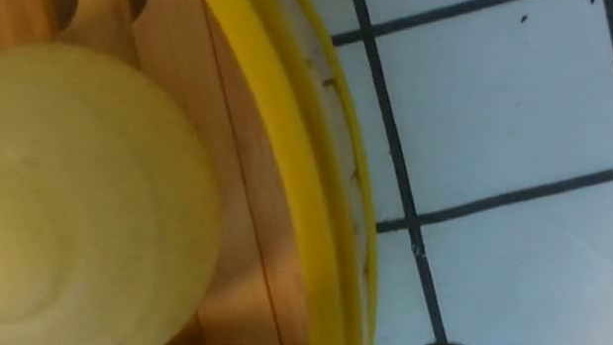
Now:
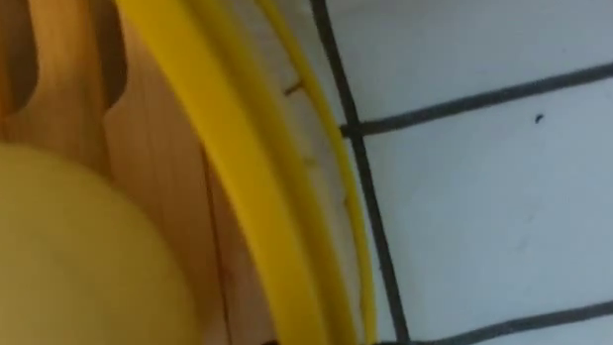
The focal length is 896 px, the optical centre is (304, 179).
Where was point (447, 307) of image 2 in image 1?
[446, 183]
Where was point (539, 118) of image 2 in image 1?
[523, 19]
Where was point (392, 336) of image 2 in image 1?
[400, 212]
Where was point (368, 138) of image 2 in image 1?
[380, 38]
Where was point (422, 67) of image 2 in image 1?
out of view
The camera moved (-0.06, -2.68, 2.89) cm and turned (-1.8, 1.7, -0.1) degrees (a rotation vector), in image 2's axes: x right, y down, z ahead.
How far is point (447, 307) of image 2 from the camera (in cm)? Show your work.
Match in image 1: (446, 183)
Lens distortion: small
With the camera's turn undone = (446, 183) rotated by (1.8, -1.7, 0.1) degrees = (419, 155)
Disparity in y = 155 - 307 = -152 px
Pixels from centre = 155 - 179 = -24 px
Depth = (focal length * move down - pixels from centre * move ahead) / disparity = (896 * (-2.68) - (-24) * 2.89) / (-152) = (-2401.28 - (-69.36)) / (-152) = -2331.92 / (-152) = 15.3 cm
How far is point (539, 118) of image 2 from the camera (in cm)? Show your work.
Match in image 1: (523, 19)
Lens distortion: small
With the camera's turn undone = (523, 19) rotated by (1.8, -1.7, 0.1) degrees = (497, -9)
Disparity in y = -9 - 118 = -127 px
Pixels from centre = -9 - 179 = -188 px
Depth = (focal length * move down - pixels from centre * move ahead) / disparity = (896 * (-2.68) - (-188) * 2.89) / (-127) = (-2401.28 - (-543.32)) / (-127) = -1857.96 / (-127) = 14.6 cm
